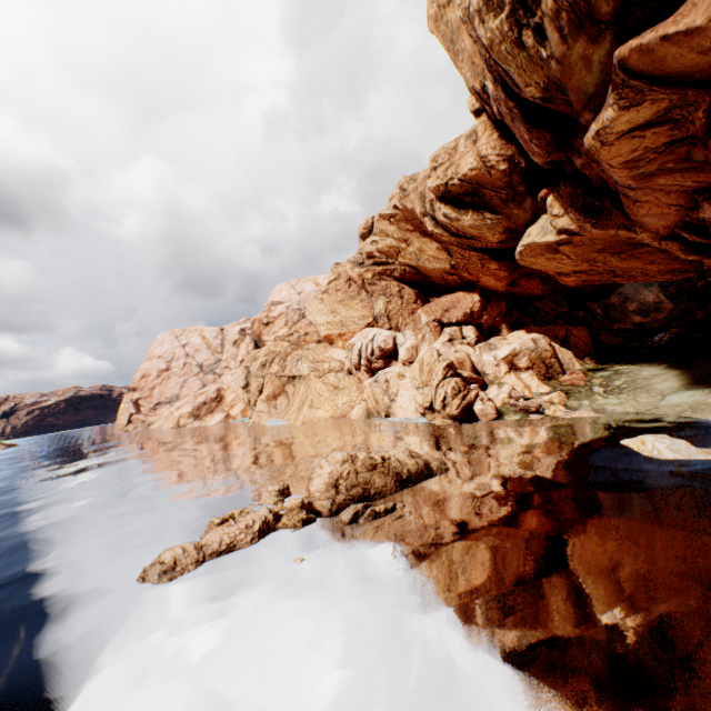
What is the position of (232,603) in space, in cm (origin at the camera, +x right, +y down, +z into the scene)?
(-408, 824, 1180)

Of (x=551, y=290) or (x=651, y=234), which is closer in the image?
(x=651, y=234)

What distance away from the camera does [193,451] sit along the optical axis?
143ft

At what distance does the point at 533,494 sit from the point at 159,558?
55.8ft

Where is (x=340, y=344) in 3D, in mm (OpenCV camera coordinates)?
(-2911, -2048, 69000)

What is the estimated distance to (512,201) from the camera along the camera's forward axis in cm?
3550

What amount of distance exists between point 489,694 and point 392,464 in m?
13.0

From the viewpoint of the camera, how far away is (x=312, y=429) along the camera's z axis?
157 ft

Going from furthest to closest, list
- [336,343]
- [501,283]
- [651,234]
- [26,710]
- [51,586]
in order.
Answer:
[336,343]
[501,283]
[651,234]
[51,586]
[26,710]

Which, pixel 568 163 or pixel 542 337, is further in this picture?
pixel 542 337

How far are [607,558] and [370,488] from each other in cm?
1076

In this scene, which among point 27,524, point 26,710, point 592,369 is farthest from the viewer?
point 592,369

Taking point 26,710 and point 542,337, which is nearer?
point 26,710

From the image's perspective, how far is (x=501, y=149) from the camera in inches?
1312

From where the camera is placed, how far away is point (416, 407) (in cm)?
4291

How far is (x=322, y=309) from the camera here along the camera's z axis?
7088 cm

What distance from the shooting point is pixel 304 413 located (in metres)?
56.0

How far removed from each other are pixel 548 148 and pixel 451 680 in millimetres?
33021

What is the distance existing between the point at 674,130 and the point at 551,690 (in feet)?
81.6

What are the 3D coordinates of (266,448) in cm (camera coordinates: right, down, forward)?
(-979, 1015, 3891)

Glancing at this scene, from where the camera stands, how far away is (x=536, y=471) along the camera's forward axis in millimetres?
20078

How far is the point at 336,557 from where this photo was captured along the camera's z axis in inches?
544

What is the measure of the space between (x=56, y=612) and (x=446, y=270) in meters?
49.8
